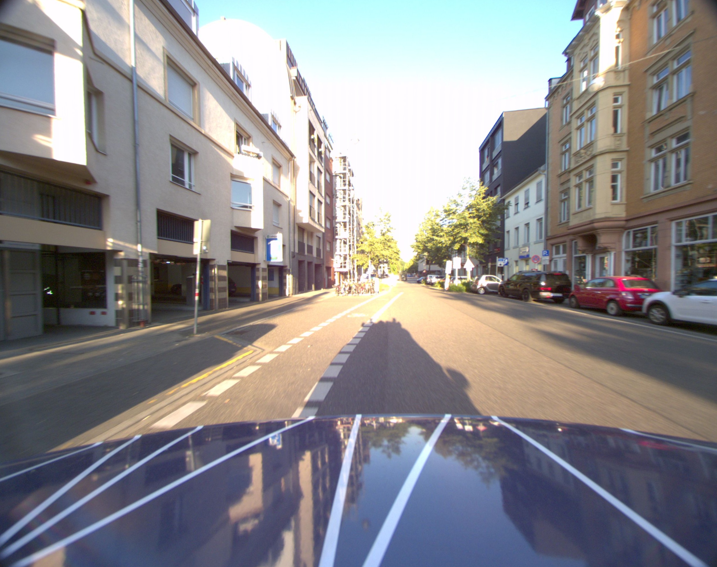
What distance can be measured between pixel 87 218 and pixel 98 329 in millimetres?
3385

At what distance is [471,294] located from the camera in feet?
65.5

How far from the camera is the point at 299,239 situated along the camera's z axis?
22.2 m

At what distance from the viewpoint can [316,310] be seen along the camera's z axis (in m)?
13.1

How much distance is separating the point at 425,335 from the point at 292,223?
15.9 meters

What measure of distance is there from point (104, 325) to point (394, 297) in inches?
576

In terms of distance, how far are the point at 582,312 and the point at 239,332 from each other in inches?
548

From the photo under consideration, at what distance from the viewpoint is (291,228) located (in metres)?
20.1

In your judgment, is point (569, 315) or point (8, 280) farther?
point (569, 315)

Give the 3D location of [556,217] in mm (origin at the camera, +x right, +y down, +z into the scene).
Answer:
(15158, -5030, 20221)

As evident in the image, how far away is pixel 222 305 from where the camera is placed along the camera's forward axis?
1208 centimetres

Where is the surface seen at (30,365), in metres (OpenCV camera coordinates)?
(-6.38, 1.58, 5.14)

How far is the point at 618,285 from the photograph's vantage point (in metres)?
9.89

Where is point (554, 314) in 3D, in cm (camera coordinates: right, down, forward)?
(817, 130, 1102)

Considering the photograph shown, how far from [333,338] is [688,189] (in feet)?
52.2

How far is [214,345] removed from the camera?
266 inches

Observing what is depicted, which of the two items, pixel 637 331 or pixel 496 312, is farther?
pixel 496 312

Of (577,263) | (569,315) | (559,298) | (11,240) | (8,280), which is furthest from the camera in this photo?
(577,263)

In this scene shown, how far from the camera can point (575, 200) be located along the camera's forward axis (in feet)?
53.4

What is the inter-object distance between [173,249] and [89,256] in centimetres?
219

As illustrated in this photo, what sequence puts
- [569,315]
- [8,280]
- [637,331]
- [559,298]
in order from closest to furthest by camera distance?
[8,280], [637,331], [569,315], [559,298]

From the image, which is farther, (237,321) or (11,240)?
(237,321)

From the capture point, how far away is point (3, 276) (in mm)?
6294
